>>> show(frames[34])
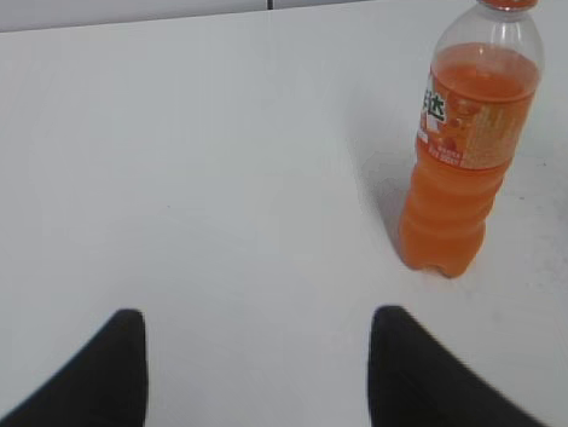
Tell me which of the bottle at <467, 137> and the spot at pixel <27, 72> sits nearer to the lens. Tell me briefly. The bottle at <467, 137>, by the look of it.
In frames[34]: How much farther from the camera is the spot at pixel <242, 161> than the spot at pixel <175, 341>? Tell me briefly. Around 12.3 centimetres deeper.
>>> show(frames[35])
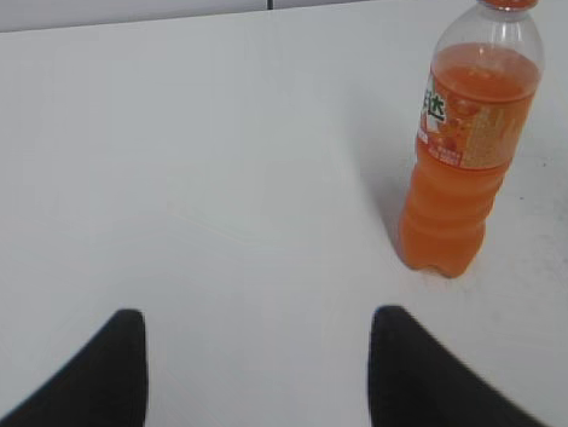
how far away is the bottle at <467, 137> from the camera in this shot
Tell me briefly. About 35.3 centimetres from the camera.
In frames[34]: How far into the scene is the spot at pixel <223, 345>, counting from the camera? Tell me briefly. Roughly 40.1 centimetres from the viewpoint.
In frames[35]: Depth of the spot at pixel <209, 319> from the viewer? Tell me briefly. It's 41.4 centimetres away.
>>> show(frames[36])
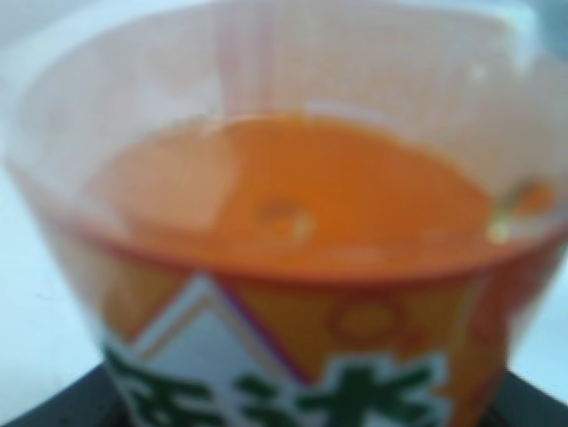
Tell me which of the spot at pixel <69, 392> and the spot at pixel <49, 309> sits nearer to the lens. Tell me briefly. The spot at pixel <69, 392> is nearer the lens.
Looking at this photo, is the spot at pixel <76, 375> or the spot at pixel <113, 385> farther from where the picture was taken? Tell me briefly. That's the spot at pixel <76, 375>.
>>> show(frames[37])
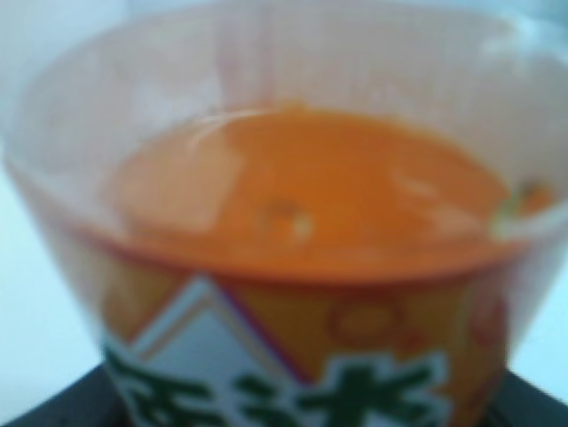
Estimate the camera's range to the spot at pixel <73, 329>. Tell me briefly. Depth: 19.9 centimetres.
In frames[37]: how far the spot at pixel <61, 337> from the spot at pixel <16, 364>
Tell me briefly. Just about 2.0 centimetres.
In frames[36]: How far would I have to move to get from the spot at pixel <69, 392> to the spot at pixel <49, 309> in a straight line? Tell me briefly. About 14.3 centimetres.
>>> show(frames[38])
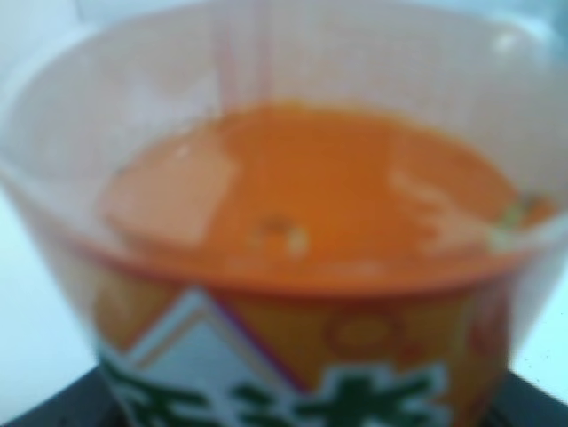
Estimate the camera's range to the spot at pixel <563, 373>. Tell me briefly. Somewhere near 17.2 centimetres.
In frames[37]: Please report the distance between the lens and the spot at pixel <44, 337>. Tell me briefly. It's 19.7 centimetres away.
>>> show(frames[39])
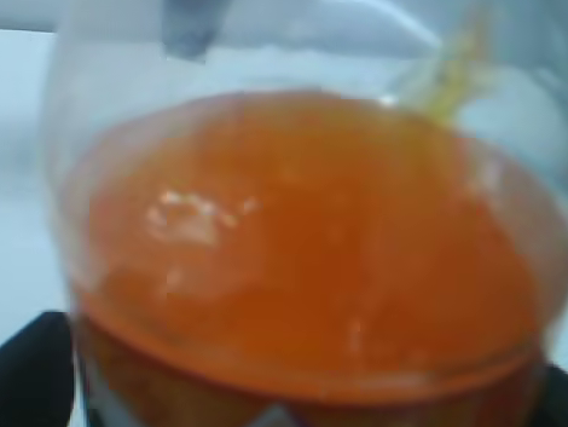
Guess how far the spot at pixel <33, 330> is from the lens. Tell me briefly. 10.5 centimetres from the camera.
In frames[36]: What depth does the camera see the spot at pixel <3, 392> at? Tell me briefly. Close to 17.3 centimetres.
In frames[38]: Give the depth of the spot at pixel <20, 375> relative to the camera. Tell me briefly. I'd say 18.4 centimetres.
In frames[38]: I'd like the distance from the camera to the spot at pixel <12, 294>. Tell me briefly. The depth is 21.5 centimetres.
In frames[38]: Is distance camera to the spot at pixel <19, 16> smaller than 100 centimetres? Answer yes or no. yes
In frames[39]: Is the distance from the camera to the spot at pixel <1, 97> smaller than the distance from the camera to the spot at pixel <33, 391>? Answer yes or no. no
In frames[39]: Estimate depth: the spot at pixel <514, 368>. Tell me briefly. Somewhere near 9.6 centimetres.
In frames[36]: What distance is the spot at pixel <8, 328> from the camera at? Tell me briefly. That's 19.4 centimetres.
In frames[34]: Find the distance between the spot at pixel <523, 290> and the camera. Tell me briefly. I'd estimate 43.6 centimetres.
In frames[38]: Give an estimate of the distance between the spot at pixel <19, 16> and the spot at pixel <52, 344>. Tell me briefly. I'd say 49.0 centimetres.
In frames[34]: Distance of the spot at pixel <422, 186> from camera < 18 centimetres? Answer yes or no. no
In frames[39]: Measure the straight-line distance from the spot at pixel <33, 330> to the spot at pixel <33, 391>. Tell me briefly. My estimate is 1.2 centimetres.
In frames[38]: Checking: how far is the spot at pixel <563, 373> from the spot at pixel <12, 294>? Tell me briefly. 24.7 centimetres or so.
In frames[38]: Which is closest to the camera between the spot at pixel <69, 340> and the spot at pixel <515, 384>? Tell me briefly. The spot at pixel <515, 384>, it seems.
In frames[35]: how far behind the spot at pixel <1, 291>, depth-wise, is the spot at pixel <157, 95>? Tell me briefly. By about 16.8 centimetres.
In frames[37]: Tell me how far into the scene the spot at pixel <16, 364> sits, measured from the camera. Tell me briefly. Approximately 19.0 centimetres.
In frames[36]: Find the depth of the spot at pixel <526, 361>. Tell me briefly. The camera is 19.2 centimetres from the spot at pixel <526, 361>.
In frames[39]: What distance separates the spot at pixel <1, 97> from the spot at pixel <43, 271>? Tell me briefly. Around 22.4 centimetres, point to point.
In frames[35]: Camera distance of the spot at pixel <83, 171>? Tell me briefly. Looks like 51.6 centimetres.
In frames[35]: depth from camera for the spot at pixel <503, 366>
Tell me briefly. It's 39.5 centimetres away.
